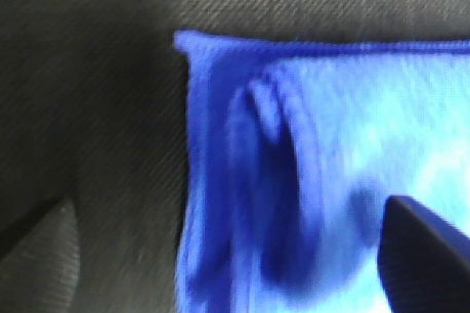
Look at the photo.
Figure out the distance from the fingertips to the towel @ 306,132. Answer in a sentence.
The distance separating the towel @ 306,132 from the fingertips is 31 millimetres.

